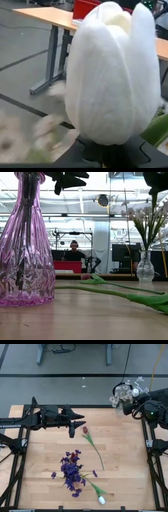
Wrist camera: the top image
Q: Which is closest to the camera between the surface at 74,70 and the surface at 39,16?
A: The nearer to the camera, of the surface at 74,70 and the surface at 39,16, is the surface at 74,70.
Q: The surface at 20,56 from the white tulip bud at pixel 113,71, distance?
A: The Euclidean distance from the surface at 20,56 to the white tulip bud at pixel 113,71 measures 305 centimetres.
Q: Which of the surface at 51,82 and the surface at 101,32 is at the front, depth-wise?
A: Of the surface at 51,82 and the surface at 101,32, the lower depth value goes to the surface at 101,32.
